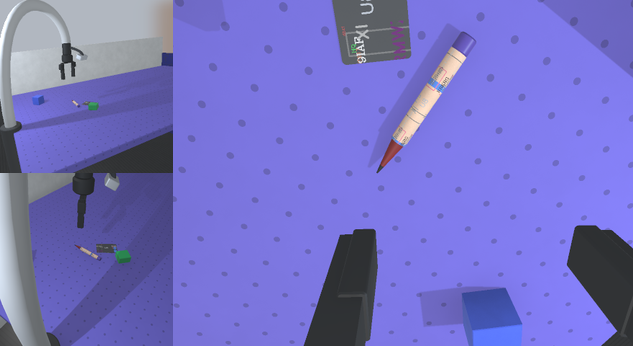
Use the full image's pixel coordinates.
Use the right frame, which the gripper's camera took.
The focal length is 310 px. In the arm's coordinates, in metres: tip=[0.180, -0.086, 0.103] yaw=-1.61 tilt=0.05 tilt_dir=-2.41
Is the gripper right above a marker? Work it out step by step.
Marker: at (429, 95)
Going straight down, the gripper lands at: (427, 133)
Gap right in the image ≈ -0.001 m
Gap up in the image ≈ 0.034 m
Image right, in the arm's axes = (cos(yaw), sin(yaw)) = (cos(-1.61), sin(-1.61)) = (-0.039, -0.999)
Image up, in the arm's axes = (-sin(yaw), cos(yaw)) = (0.999, -0.039)
Move = gap right * image right + gap up * image up = -0.001 * (-0.039, -0.999) + 0.034 * (0.999, -0.039) = (0.034, 0.000) m
New position = tip + move = (0.180, -0.086) + (0.034, 0.000) = (0.214, -0.086) m
Distance to move = sqrt(0.034^2 + 0.000^2) = 0.034 m
Lined up (within 0.02 m)? 0.034 >= 0.02, so no
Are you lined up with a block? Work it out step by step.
Block: at (491, 319)
Going straight down, the gripper lands at: (427, 133)
Gap right in the image ≈ 0.062 m
Gap up in the image ≈ -0.182 m
Image right, in the arm's axes = (cos(yaw), sin(yaw)) = (cos(-1.61), sin(-1.61)) = (-0.039, -0.999)
Image up, in the arm's axes = (-sin(yaw), cos(yaw)) = (0.999, -0.039)
Move = gap right * image right + gap up * image up = 0.062 * (-0.039, -0.999) + (-0.182) * (0.999, -0.039) = (-0.184, -0.055) m
New position = tip + move = (0.180, -0.086) + (-0.184, -0.055) = (-0.004, -0.141) m
Distance to move = sqrt((-0.184)^2 + (-0.055)^2) = 0.192 m
Lined up (within 0.02 m)? 0.192 >= 0.02, so no
